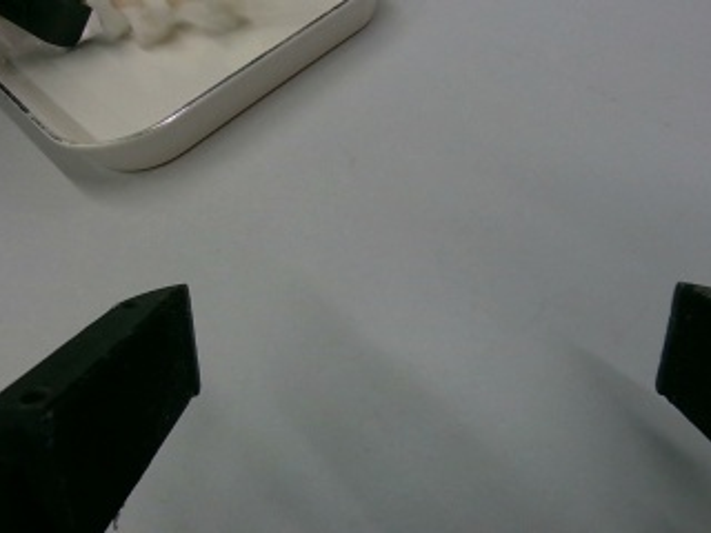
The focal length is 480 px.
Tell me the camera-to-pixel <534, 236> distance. 13.2 cm
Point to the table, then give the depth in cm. <534, 143>, 15.1 cm
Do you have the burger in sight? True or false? false
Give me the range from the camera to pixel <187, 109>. 16.0 cm
